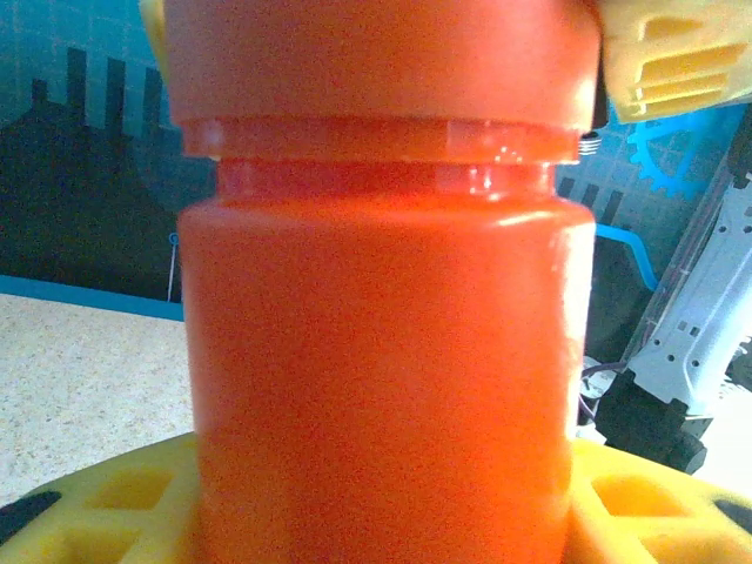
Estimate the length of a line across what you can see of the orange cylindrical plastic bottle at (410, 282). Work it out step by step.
True span ≈ 5.2 cm
Opposite edges: (182, 282), (590, 282)
Span in pixels = 590 - 182 = 408 px
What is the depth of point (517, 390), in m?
0.05
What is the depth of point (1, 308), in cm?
53.3
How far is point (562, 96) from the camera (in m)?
0.05
